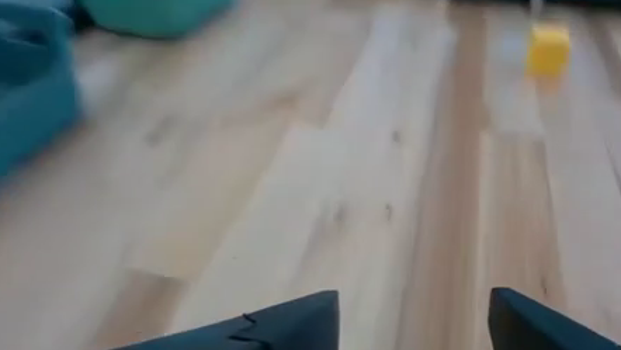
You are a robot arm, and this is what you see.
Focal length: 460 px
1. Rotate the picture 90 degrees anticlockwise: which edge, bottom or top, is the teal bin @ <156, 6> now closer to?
bottom
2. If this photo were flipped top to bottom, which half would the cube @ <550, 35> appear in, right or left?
right
